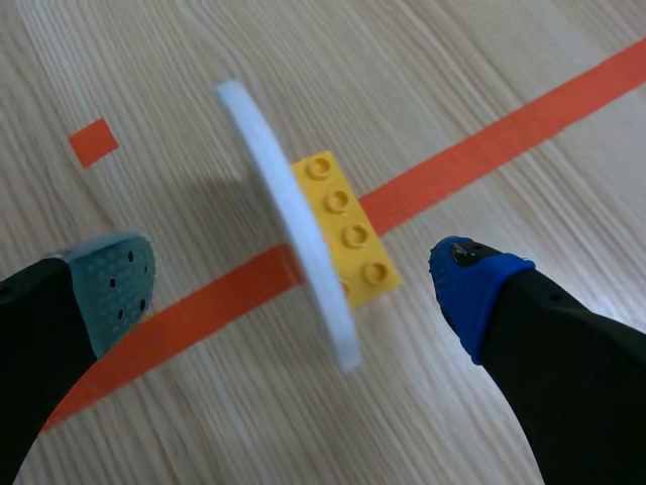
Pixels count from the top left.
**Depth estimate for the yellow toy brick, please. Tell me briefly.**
I'd estimate 16.4 cm.

